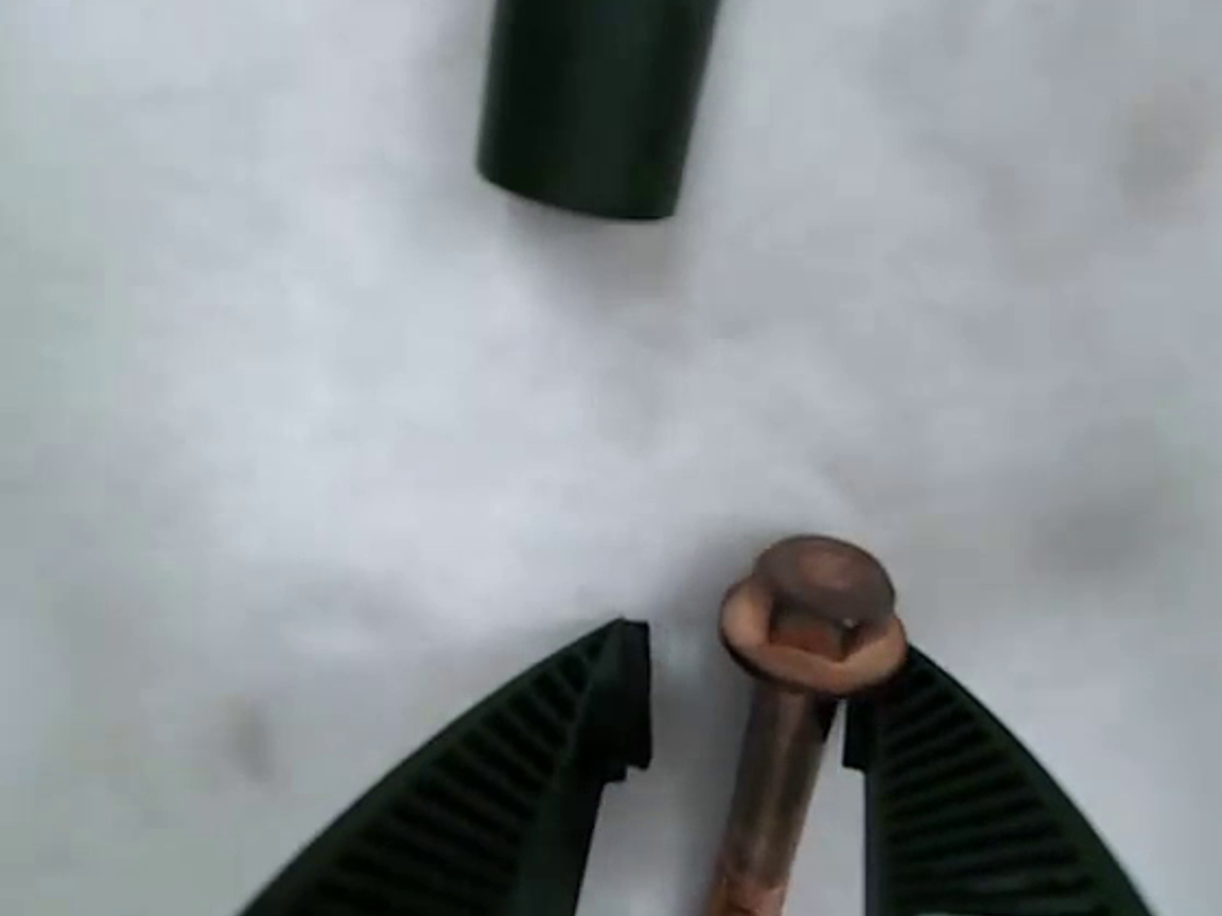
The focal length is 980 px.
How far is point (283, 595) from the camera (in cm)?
11.6
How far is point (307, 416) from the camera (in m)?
0.11
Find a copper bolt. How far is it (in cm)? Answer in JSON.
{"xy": [788, 755], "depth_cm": 11.4}
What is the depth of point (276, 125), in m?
0.09
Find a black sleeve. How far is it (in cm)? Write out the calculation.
Position in the image: (595, 101)
Edges: (486, 85), (695, 108)
Size in the image = sqrt((695 - 486)^2 + (108 - 85)^2) = 210 px
Real size ≈ 1.7 cm
Distance from the camera = focal length * real size / size in the image = 980 * 1.7 / 210 = 7.9 cm
